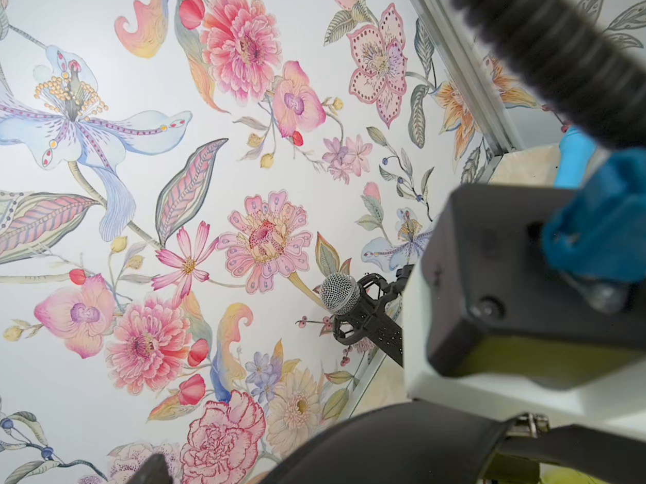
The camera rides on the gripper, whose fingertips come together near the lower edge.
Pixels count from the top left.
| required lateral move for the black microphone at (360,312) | right |
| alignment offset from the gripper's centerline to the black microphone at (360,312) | 8 centimeters right, 14 centimeters down |
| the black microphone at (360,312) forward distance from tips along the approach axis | 30 centimeters |
